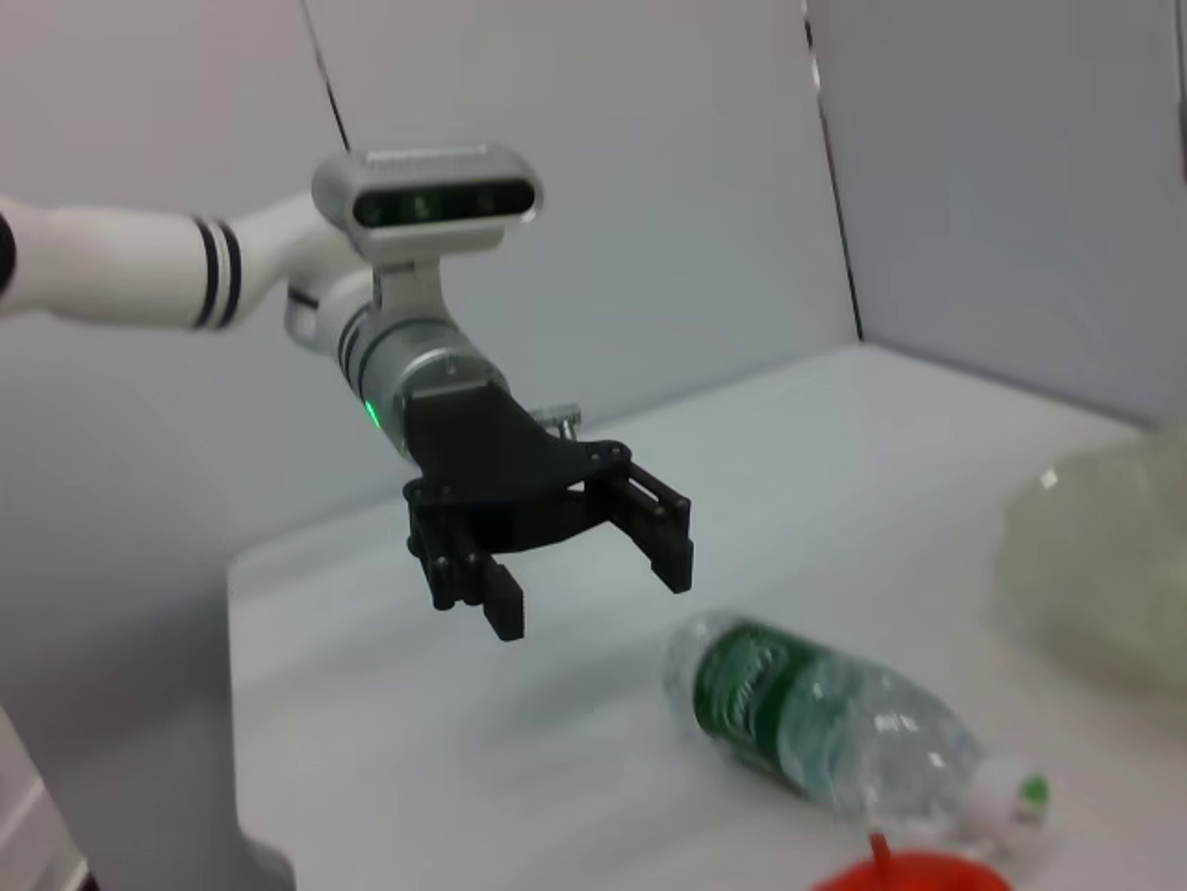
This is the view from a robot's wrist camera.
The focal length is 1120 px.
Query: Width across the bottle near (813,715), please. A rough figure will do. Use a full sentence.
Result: The physical width of the bottle near (813,715) comes out to 6 cm.
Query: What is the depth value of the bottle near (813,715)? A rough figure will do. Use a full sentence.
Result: In this image, the depth of the bottle near (813,715) is roughly 46 cm.
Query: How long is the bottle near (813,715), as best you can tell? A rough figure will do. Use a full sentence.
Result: End to end, the bottle near (813,715) spans about 18 cm.
